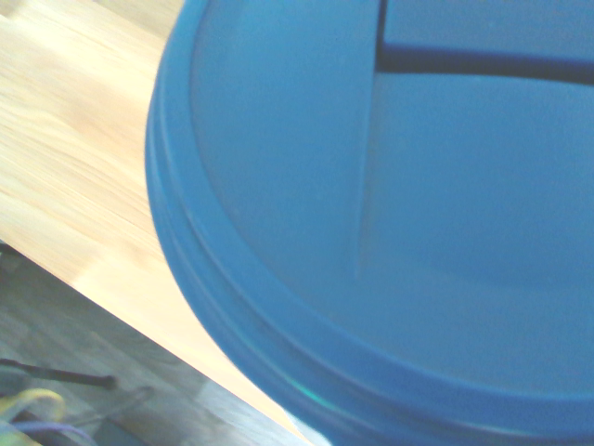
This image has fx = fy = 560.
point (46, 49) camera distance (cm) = 47.7
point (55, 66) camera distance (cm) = 47.2
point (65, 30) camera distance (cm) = 48.2
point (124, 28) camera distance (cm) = 48.0
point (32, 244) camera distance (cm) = 43.4
